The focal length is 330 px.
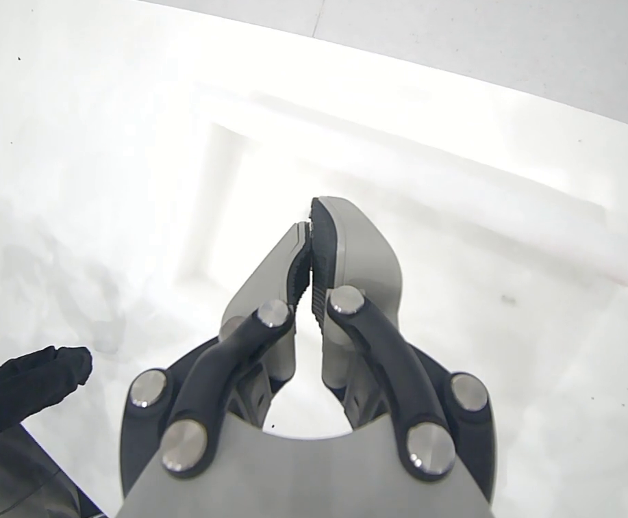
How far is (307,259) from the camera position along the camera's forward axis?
0.374 feet

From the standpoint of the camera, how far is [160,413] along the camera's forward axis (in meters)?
0.07

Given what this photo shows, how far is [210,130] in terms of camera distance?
0.19 metres

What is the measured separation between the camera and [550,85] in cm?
58.3

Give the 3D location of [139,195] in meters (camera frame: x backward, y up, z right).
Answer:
(-0.291, 0.057, -0.160)

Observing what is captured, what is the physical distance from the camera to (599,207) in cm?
15.1

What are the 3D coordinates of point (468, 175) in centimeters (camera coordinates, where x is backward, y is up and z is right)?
(-16.4, 4.3, 8.0)

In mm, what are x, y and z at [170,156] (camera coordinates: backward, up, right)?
(-267, 86, -122)

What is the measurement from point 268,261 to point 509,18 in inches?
31.13

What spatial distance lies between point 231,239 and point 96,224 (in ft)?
0.57

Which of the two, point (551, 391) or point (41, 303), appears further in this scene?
point (41, 303)

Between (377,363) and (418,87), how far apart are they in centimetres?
16.4

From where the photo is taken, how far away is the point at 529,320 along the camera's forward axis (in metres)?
0.18

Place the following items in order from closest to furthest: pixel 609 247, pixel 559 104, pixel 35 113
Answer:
pixel 609 247
pixel 559 104
pixel 35 113

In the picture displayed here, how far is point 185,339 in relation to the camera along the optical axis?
30.8cm

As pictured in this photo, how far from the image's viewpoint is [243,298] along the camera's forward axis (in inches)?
3.85

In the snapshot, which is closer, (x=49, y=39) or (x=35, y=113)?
(x=49, y=39)

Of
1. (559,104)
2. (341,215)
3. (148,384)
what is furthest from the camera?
(559,104)

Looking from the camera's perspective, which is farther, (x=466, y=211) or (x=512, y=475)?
(x=512, y=475)

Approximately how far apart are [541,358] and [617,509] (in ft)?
0.38

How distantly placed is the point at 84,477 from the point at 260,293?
1.713 feet

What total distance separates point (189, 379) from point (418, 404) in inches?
1.90

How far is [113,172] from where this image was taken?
299mm
